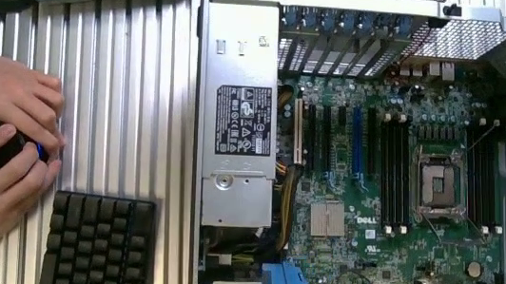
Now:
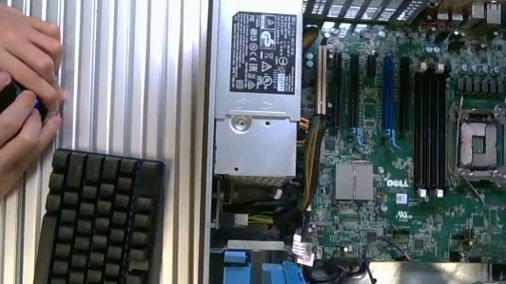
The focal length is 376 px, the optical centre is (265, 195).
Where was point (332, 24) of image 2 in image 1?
[308, 78]
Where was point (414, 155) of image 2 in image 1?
[381, 195]
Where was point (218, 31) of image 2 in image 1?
[204, 100]
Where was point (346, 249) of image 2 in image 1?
[321, 280]
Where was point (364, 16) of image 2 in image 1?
[336, 71]
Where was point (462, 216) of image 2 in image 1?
[425, 249]
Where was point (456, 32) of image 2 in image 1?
[416, 86]
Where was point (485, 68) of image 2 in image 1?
[443, 117]
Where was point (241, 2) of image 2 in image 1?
[224, 76]
